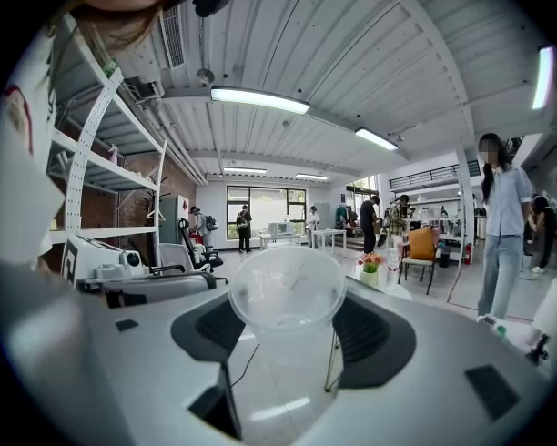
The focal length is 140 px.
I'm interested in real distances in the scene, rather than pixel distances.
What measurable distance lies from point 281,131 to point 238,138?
3.220 ft

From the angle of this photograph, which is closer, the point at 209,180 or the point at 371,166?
the point at 371,166

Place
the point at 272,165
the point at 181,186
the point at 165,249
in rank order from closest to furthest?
the point at 165,249, the point at 181,186, the point at 272,165

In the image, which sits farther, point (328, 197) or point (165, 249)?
point (328, 197)

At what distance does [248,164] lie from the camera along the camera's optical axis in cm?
413.9

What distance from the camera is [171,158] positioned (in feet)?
8.701

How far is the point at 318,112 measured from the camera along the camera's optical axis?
5.921ft

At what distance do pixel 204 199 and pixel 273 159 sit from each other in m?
3.152

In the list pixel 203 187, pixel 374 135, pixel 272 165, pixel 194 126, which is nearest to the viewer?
pixel 374 135

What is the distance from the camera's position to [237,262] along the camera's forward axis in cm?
364.3

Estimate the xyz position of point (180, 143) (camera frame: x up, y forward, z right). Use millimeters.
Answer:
(1465, 2067, -1847)

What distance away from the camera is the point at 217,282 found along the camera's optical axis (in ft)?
7.471

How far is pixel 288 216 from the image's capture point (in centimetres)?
577.0

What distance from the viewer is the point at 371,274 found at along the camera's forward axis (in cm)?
67.6

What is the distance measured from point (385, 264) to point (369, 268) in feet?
9.207

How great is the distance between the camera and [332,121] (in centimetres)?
188.7

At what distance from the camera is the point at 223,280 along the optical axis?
237.0cm

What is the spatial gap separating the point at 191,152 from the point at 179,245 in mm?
2936

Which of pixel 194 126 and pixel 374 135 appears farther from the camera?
pixel 194 126

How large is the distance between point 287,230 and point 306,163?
2358 mm

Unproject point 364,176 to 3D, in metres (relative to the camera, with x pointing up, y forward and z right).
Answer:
(1.780, 4.496, 3.247)

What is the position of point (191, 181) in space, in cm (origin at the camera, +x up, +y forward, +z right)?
(142.9, 431.1, -306.0)

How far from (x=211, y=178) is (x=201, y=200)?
0.922m
